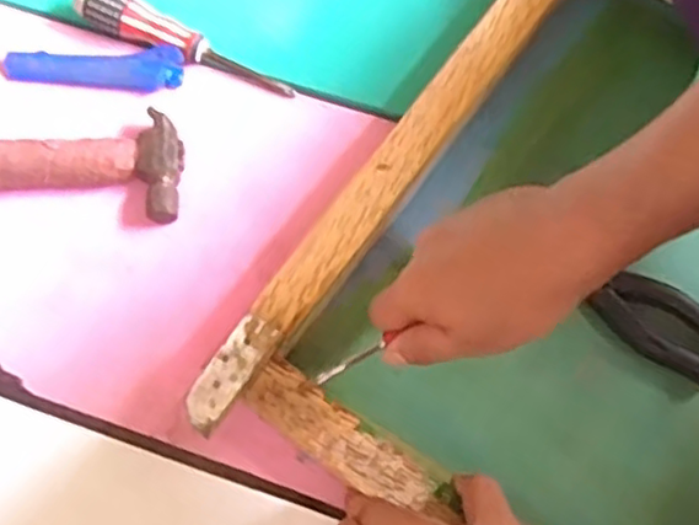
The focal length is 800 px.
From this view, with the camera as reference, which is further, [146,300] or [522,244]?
[146,300]

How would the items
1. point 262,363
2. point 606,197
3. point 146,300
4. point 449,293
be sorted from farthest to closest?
point 146,300 > point 262,363 > point 449,293 > point 606,197

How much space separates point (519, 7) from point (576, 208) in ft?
0.858

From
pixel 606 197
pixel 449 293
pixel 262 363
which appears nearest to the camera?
pixel 606 197

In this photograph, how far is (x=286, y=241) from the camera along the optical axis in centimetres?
55.1

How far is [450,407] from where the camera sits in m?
0.524

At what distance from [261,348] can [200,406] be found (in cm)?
4.9

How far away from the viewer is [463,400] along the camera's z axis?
524 mm

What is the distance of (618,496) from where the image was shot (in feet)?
1.662

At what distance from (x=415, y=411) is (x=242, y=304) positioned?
13.5cm

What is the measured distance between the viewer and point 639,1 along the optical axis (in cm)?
63.4

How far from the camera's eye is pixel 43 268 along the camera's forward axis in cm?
53.8

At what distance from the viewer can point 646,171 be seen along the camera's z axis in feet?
1.184

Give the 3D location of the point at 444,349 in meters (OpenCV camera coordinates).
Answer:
(0.052, 0.048, 0.437)

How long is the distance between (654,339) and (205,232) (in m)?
0.307

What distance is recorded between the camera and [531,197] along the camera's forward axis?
40.6 cm

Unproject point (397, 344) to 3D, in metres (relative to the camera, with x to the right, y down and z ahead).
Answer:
(0.028, 0.048, 0.461)

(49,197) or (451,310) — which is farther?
(49,197)

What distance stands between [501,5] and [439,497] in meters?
0.351

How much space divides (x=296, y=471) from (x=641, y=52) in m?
0.428

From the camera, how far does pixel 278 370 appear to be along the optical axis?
1.591 feet

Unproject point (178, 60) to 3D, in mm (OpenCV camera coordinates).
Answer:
(-126, -149, 583)

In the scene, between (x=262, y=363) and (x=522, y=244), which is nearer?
(x=522, y=244)
